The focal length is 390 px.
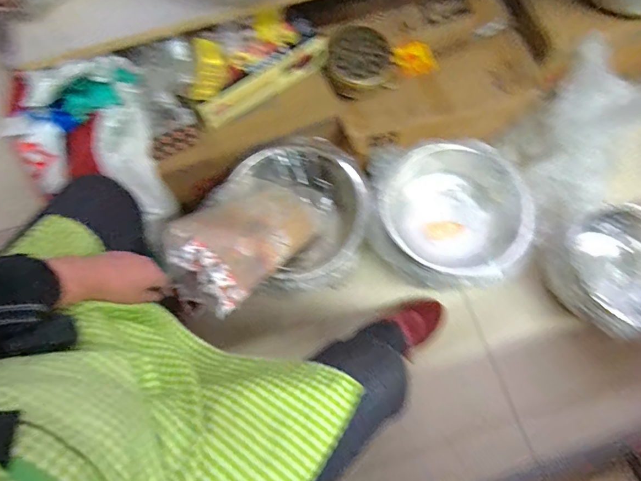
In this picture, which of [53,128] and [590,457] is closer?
[53,128]

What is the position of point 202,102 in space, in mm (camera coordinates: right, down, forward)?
(-226, -265, 727)

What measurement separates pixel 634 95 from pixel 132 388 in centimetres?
104.7

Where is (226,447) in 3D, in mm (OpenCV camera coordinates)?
(-96, 210, 395)

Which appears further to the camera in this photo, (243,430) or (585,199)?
(585,199)

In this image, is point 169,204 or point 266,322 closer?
point 169,204

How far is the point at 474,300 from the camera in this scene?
0.99 metres

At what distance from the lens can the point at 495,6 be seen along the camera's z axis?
0.97 m

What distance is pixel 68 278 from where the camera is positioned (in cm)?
42.9

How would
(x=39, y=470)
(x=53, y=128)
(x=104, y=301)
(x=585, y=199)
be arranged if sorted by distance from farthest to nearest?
(x=585, y=199) > (x=53, y=128) > (x=104, y=301) > (x=39, y=470)

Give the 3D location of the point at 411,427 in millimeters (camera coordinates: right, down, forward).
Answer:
(201, 416, 877)

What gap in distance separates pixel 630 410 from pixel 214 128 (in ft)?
3.53

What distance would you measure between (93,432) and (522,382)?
880mm

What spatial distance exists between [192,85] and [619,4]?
3.298ft

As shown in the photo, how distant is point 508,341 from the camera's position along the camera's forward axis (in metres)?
0.94

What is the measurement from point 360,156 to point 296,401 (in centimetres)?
62.8

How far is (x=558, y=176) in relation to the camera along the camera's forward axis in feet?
3.13

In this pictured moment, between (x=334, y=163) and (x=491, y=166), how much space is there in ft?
1.17

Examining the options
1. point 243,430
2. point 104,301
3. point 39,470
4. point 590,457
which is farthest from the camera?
point 590,457

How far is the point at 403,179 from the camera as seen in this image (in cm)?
86.5

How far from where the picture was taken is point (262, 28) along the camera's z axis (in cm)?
73.8

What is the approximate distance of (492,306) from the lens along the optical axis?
3.207 ft

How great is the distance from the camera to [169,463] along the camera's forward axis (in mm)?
369
